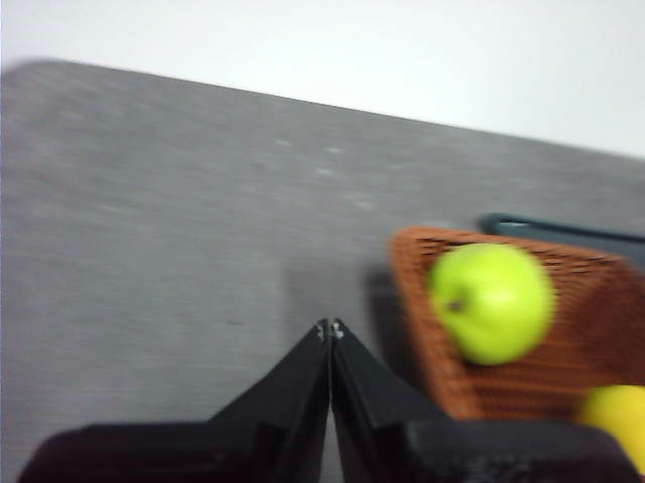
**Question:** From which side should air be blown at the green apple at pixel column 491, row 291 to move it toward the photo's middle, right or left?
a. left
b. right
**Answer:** b. right

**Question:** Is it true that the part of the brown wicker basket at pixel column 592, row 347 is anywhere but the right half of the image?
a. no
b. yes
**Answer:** a. no

